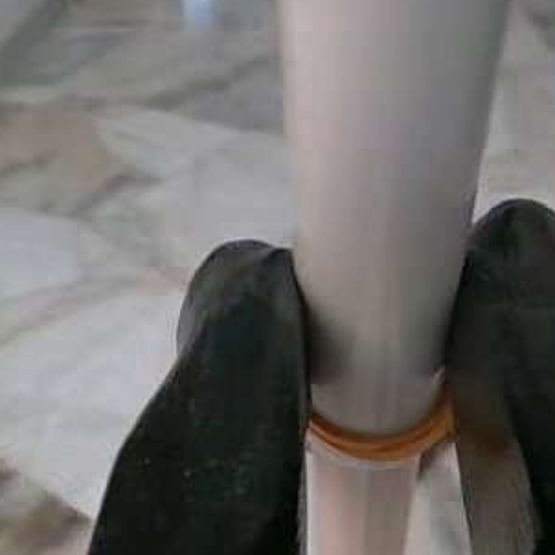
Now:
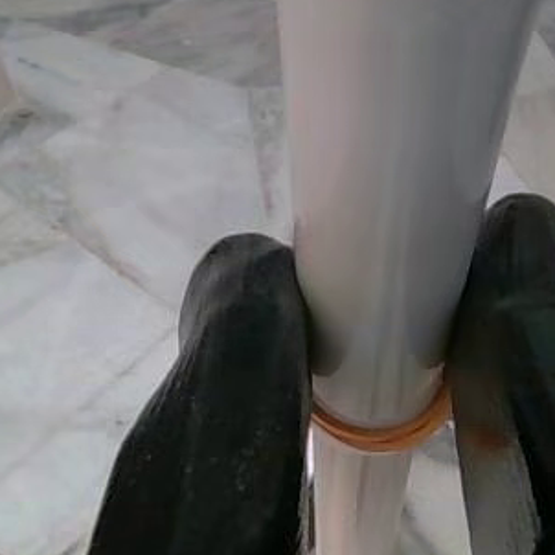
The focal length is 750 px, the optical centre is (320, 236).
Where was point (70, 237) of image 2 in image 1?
[159, 274]
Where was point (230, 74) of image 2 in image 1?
hidden
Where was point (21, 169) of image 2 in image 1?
[118, 221]
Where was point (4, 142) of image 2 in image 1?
[104, 200]
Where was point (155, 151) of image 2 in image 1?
[231, 201]
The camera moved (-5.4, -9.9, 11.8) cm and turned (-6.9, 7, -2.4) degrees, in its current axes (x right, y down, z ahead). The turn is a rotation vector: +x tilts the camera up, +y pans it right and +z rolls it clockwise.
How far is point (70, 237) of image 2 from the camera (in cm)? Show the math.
Match in image 1: (159, 274)
Lens distortion: small
Without the rotation = (159, 274) rotated by (6.9, -7, 2.4) degrees = (60, 174)
Disparity in y = 174 − 237 = -63 px
Pixels from centre = 174 − 236 = -62 px
Depth = (focal length × move down − pixels from centre × move ahead) ÷ disparity = (750 × (-9.9) − (-62) × 11.8) ÷ (-63) = (-7425 − (-731.6)) ÷ (-63) = -6693.4 ÷ (-63) = 106.2 cm
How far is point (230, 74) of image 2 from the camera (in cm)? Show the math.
Match in image 1: hidden, so can't triangulate
Depth ≈ 134.1 cm
